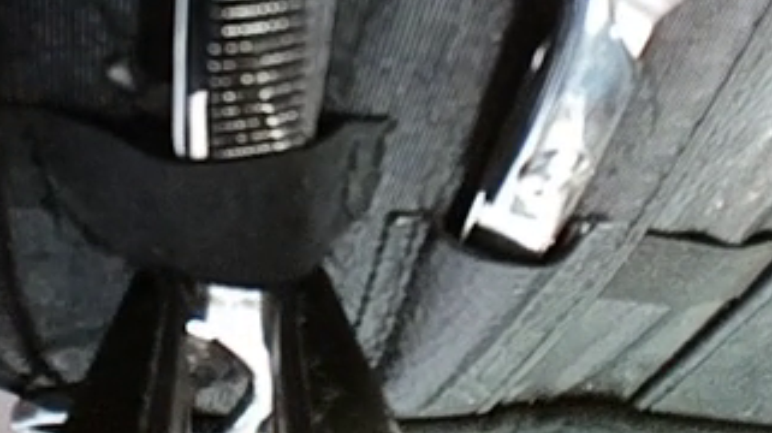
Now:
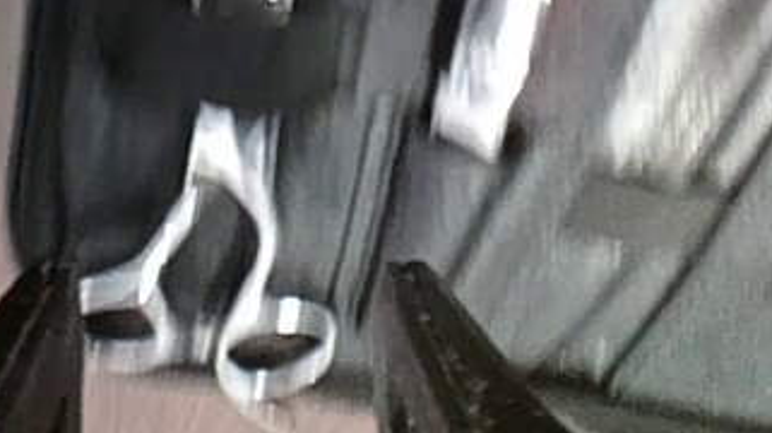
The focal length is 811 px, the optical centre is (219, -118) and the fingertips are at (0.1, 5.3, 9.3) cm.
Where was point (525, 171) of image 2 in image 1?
[567, 262]
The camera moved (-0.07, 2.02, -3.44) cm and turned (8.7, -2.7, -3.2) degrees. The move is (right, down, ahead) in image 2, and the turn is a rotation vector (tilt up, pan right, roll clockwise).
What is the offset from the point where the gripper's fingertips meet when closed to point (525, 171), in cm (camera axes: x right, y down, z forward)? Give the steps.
Same point in image 1: (567, 262)
Lens distortion: too large to triangulate
Depth ≈ 11.8 cm
Right of the camera ≈ 4.9 cm
Down from the camera ≈ 4.6 cm
Offset = (right, down, depth) - fingertips = (4.9, 4.6, 11.8) - (0.1, 5.3, 9.3) = (4.8, -0.7, 2.5) cm
Between the fingers? no
